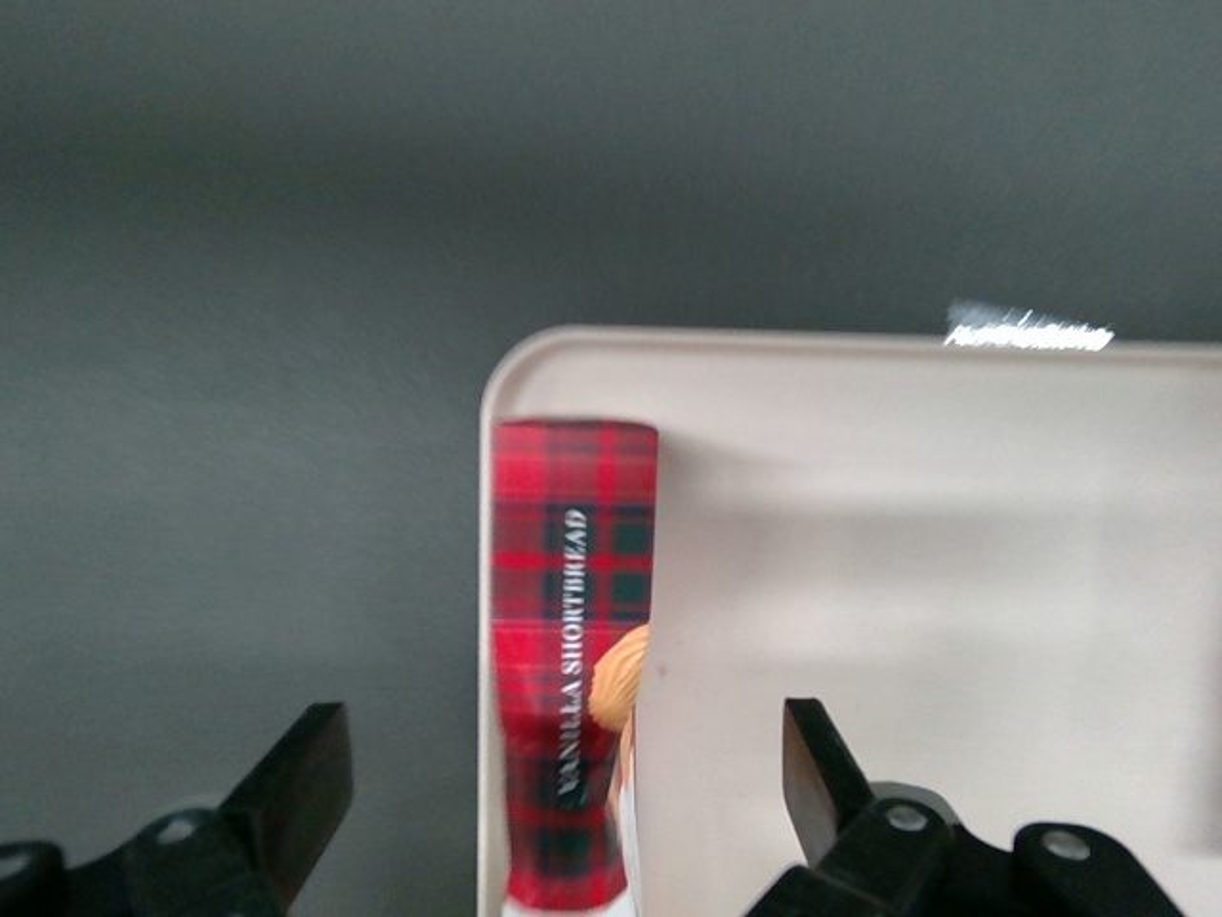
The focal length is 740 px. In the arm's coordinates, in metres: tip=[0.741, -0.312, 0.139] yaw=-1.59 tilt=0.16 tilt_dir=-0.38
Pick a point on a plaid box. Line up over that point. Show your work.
Plaid box: at (569, 631)
Spot straight below the gripper: (562, 680)
Offset right in the image ≈ 0.002 m
Offset up in the image ≈ 0.012 m
Image right, in the arm's axes = (cos(yaw), sin(yaw)) = (cos(-1.59), sin(-1.59)) = (-0.019, -1.000)
Image up, in the arm's axes = (-sin(yaw), cos(yaw)) = (1.000, -0.019)
Move = offset right × image right + offset up × image up = 0.002 × (-0.019, -1.000) + 0.012 × (1.000, -0.019) = (0.012, -0.002) m
Target = tip + move = (0.741, -0.312) + (0.012, -0.002) = (0.753, -0.314) m
Distance to move = √(0.012² + (-0.002)²) = 0.012 m
Lined up to begin with (within 0.02 m)? 0.012 < 0.02, so yes
